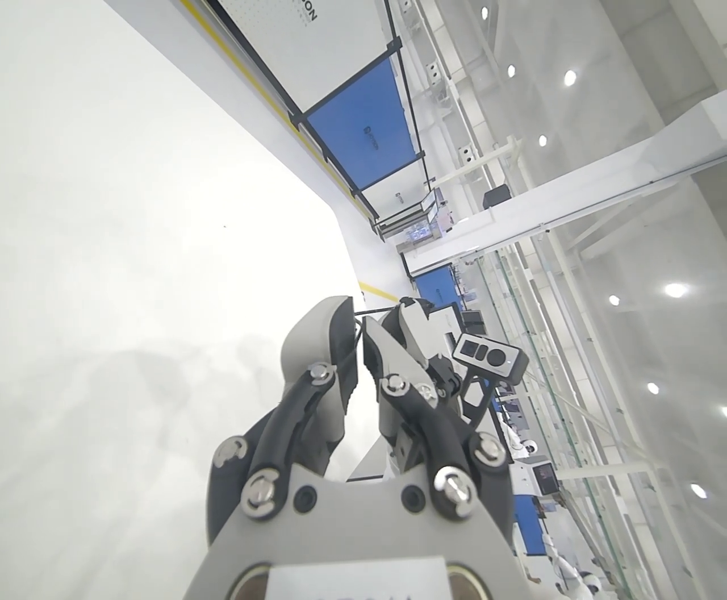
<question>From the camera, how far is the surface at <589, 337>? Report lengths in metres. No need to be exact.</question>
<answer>The surface at <589, 337> sits about 3.83 metres away.</answer>
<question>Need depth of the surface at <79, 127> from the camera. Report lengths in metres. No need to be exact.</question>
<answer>The camera is 0.20 metres from the surface at <79, 127>.</answer>
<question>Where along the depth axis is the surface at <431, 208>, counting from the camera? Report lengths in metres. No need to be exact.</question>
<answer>Looks like 3.49 metres.</answer>
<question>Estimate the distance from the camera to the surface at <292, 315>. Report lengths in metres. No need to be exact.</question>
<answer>The depth is 0.39 metres.</answer>
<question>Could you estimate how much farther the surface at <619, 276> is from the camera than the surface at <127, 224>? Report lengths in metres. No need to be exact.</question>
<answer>The surface at <619, 276> is farther by 2.85 metres.</answer>
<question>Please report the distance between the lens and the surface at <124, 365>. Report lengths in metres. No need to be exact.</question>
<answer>I'd say 0.18 metres.</answer>
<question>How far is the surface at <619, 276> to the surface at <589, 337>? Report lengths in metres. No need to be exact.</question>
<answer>approx 1.15 metres</answer>
